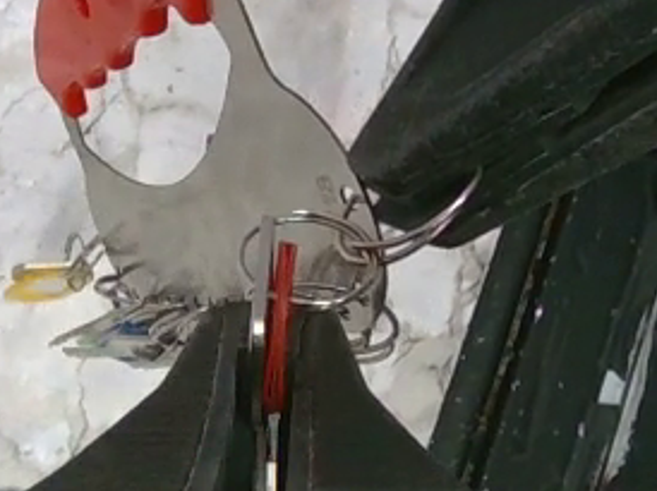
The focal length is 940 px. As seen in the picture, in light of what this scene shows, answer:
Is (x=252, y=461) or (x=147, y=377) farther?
(x=147, y=377)

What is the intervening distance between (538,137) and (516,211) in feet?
0.042

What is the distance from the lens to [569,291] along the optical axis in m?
0.458

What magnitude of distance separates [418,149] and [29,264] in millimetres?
282

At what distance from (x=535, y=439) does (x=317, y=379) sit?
1.187 feet

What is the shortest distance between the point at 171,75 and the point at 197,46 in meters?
0.017

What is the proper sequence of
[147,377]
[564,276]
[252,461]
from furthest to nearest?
1. [564,276]
2. [147,377]
3. [252,461]

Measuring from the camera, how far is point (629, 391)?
464 mm

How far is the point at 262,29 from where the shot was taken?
40.4cm

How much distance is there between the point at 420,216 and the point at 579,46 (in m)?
0.033

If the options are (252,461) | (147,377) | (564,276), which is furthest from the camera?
(564,276)

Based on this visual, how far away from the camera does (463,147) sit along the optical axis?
4.68 inches

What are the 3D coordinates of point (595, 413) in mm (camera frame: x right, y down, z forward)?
(130, 81, 460)

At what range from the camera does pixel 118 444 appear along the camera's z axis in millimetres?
92

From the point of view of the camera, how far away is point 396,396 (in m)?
0.424

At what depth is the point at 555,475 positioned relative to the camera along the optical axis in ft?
1.484

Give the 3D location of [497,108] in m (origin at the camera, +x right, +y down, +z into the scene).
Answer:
(0.021, -0.017, 0.114)

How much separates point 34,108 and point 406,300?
180 millimetres

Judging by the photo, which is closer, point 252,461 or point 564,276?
point 252,461

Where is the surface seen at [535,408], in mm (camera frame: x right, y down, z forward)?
(98, 77, 451)

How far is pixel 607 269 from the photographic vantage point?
0.463m

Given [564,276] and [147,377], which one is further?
[564,276]

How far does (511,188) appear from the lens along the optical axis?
12.3 centimetres
